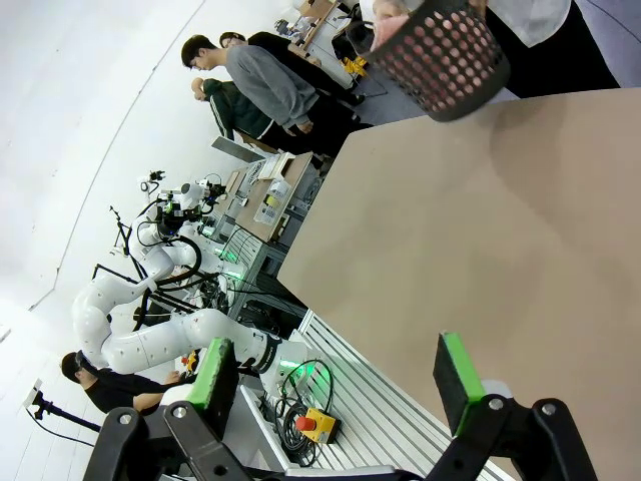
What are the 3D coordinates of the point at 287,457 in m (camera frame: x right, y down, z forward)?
(-0.099, 0.612, 0.928)

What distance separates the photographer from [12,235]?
120.05 inches

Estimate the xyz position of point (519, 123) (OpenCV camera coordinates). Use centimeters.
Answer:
(37.3, -23.2, 58.8)

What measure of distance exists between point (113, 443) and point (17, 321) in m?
4.130

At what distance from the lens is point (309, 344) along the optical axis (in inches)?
45.62

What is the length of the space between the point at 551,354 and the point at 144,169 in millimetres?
3983

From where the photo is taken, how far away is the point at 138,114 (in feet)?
11.008

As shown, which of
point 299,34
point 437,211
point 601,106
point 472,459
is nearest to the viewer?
point 472,459

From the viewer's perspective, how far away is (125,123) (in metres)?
3.326

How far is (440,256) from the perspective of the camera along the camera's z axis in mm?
639

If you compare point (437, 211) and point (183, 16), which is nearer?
point (437, 211)

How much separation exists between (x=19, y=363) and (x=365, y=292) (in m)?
3.429

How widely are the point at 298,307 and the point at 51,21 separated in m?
4.058

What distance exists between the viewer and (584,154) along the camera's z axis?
17.35 inches

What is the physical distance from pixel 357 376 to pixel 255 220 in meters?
1.560

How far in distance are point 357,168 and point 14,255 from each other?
419.3 cm

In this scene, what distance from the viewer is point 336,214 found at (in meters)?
1.078

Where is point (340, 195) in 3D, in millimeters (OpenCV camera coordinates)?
(56, -158, 1121)

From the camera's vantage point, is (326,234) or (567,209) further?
(326,234)

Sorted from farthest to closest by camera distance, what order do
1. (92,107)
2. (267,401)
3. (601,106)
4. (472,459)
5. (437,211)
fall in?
(92,107) > (267,401) > (437,211) > (601,106) > (472,459)

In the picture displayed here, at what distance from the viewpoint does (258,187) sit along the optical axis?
268.2 cm

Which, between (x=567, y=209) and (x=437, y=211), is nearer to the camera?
(x=567, y=209)

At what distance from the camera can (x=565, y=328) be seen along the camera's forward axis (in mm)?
379
